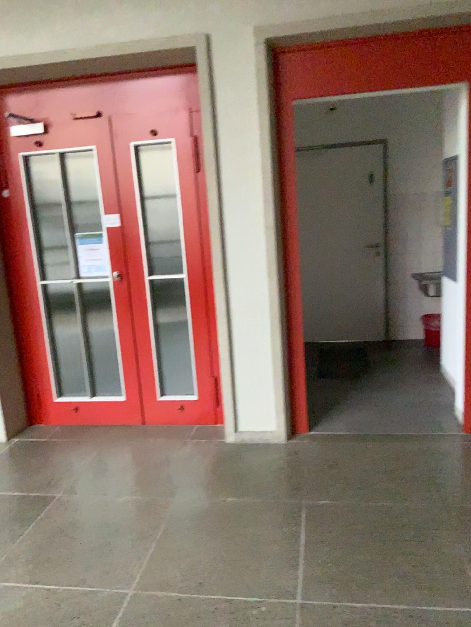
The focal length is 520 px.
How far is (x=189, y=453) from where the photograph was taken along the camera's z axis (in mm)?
3277

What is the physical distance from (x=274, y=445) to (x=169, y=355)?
3.24 feet

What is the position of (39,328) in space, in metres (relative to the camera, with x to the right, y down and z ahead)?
(-1.39, 0.15, 3.70)

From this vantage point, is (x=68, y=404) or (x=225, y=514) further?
(x=68, y=404)

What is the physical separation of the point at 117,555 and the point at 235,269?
5.49 ft

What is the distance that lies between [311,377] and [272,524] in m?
2.13

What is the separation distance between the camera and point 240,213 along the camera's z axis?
3.11 metres

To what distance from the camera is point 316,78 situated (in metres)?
3.00

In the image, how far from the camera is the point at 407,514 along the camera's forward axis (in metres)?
2.48

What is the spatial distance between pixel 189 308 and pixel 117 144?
3.82ft

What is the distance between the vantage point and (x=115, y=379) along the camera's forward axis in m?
3.72

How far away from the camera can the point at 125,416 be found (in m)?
3.73

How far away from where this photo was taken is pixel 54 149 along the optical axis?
3.46m

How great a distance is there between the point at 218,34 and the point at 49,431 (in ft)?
9.41

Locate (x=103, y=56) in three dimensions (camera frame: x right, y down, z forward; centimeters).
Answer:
(-77, -147, 304)

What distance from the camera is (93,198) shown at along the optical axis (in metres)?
3.46

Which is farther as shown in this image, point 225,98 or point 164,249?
point 164,249

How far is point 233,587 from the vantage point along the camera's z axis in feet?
6.86

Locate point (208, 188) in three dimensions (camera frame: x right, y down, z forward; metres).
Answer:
(-0.16, -0.71, 3.12)

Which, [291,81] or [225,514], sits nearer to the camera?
[225,514]

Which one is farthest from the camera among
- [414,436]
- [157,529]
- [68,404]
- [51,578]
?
[68,404]

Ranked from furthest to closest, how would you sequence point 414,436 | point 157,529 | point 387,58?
point 414,436 > point 387,58 > point 157,529

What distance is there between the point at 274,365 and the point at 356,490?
0.91 meters
